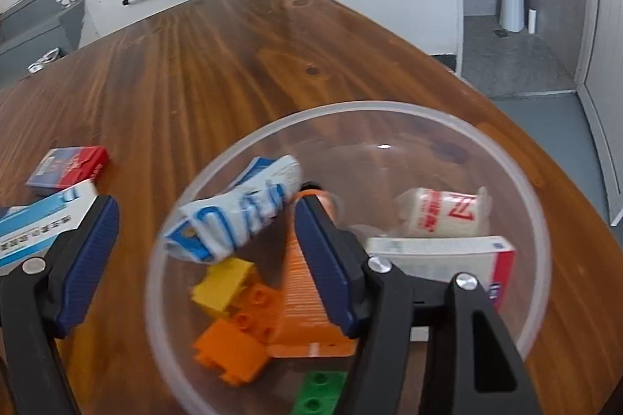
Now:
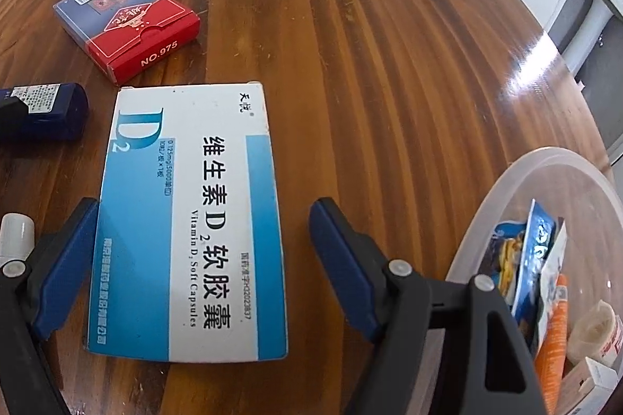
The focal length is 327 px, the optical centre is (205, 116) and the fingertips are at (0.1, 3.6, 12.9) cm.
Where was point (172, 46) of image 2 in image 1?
[99, 167]
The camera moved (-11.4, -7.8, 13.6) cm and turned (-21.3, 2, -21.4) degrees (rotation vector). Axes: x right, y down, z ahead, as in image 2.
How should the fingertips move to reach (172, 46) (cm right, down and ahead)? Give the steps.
Match in image 1: (99, 167)
Lens distortion: too large to triangulate
Depth ≈ 17.9 cm
Right of the camera = (x - centre x) · depth / focal length = (172 - 205) · 17.9 / 327 = -1.8 cm
Down from the camera = (y - centre y) · depth / focal length = (46 - 116) · 17.9 / 327 = -3.8 cm
From the fingertips = (right, down, depth) - fingertips = (-1.8, -3.8, 17.9) - (0.1, 3.6, 12.9) = (-1.9, -7.4, 5.0) cm
Would closing now pinch that exact spot? no
